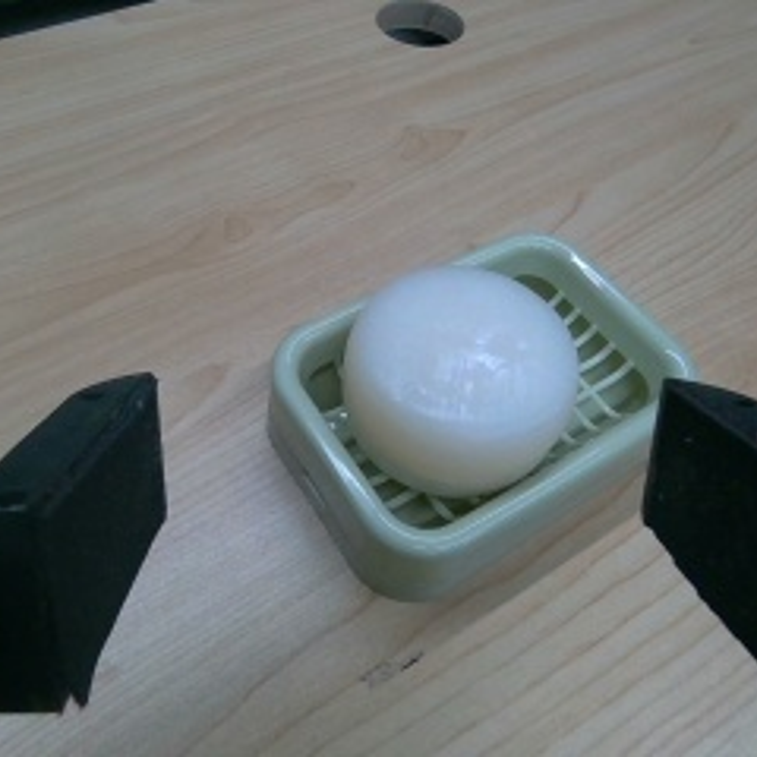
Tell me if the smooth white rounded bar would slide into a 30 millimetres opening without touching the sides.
no

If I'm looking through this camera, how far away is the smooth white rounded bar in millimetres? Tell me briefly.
Along the camera's viewing axis, the smooth white rounded bar is 181 millimetres out.

